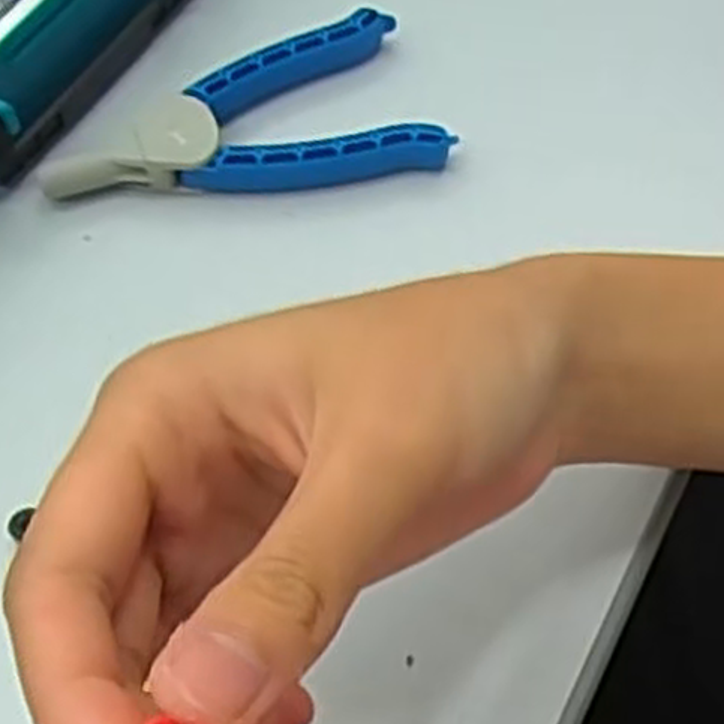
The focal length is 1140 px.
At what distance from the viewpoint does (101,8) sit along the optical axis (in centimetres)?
39.2

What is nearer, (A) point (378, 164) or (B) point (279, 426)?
(B) point (279, 426)

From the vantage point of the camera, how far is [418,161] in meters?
0.38

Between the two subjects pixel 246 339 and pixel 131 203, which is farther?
pixel 131 203

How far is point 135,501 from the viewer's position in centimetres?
19.3

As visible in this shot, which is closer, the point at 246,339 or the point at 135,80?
the point at 246,339

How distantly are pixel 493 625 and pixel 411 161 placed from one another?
0.16 m

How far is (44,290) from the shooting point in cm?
36.2

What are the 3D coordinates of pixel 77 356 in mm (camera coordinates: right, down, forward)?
(-87, -2, 351)

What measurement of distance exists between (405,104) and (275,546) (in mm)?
387

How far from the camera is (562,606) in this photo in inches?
11.57

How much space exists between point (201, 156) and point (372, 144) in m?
0.06

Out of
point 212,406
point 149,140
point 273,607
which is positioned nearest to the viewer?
point 273,607

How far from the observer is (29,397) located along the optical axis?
0.34m

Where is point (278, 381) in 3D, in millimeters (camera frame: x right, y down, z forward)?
(-15, 4, 207)

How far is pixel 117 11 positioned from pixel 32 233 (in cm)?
8.8

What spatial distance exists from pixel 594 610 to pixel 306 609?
0.13 m

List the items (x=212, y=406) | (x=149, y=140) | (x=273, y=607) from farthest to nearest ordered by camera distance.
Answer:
(x=149, y=140) > (x=212, y=406) > (x=273, y=607)

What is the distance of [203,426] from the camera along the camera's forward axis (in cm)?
20.4

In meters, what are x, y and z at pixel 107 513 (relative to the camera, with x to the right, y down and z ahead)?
(-0.042, 0.025, 0.189)

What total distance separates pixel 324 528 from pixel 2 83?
23.7 centimetres

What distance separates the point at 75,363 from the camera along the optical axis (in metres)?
0.35

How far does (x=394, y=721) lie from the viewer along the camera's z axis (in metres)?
0.28
